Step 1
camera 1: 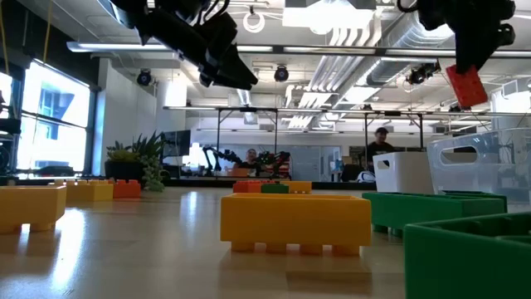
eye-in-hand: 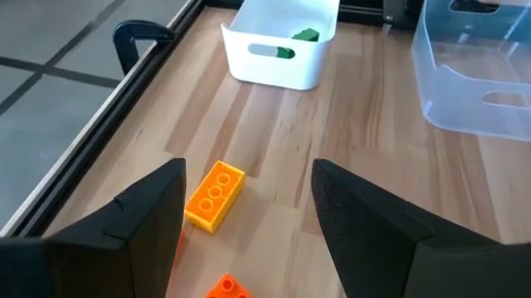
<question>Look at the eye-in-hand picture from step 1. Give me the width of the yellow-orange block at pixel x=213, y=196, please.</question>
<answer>3.7 cm</answer>
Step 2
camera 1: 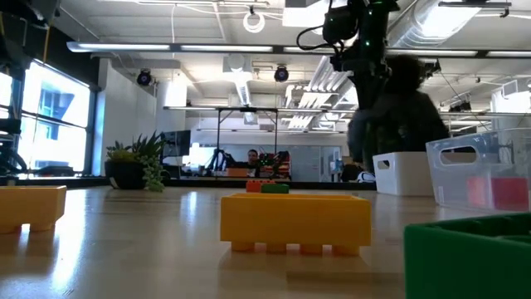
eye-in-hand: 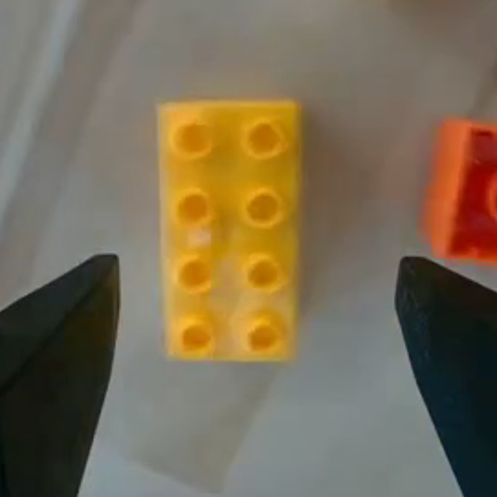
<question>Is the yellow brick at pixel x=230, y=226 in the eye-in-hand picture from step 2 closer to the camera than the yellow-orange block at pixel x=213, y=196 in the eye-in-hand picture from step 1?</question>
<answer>yep</answer>
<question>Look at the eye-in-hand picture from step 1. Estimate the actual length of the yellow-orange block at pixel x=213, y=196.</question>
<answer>6.8 cm</answer>
